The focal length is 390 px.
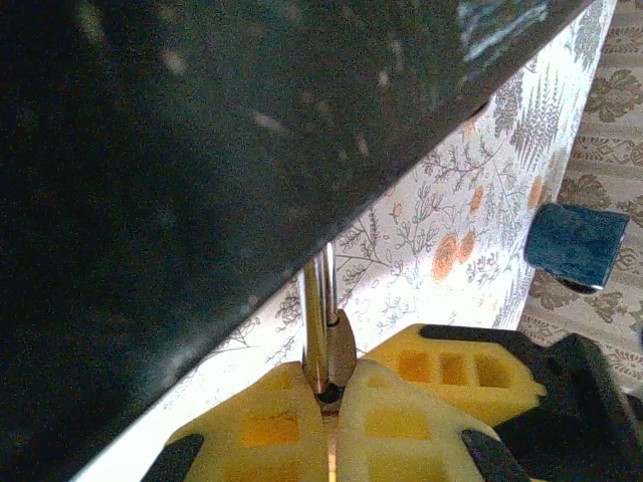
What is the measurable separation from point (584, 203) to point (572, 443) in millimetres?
537

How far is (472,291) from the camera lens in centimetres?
35.6

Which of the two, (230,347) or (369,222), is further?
(369,222)

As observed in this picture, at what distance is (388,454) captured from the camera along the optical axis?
2.50 inches

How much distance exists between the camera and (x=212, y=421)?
0.074 meters

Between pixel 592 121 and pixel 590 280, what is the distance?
0.257 metres

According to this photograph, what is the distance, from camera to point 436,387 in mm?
118

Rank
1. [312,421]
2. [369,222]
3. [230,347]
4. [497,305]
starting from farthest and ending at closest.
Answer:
1. [497,305]
2. [369,222]
3. [230,347]
4. [312,421]

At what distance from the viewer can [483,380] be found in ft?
0.418

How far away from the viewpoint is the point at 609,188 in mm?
535

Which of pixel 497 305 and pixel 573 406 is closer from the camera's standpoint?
pixel 573 406

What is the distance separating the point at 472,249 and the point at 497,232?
2.38 inches

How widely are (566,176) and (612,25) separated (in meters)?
0.203

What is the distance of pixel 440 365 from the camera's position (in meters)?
0.125

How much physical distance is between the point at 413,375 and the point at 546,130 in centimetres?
36.4

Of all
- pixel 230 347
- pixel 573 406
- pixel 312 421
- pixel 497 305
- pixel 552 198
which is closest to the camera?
pixel 312 421

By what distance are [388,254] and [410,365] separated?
9.5cm

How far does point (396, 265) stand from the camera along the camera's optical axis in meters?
0.226

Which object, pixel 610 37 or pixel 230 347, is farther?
pixel 610 37

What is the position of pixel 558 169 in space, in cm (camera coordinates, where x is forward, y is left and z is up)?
(48.4, -29.1, 9.0)

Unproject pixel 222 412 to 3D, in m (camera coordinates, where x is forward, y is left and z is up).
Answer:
(0.076, 0.020, -0.033)

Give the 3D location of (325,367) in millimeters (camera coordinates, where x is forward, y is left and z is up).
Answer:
(90, 0, -29)

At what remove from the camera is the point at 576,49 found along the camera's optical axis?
393 millimetres
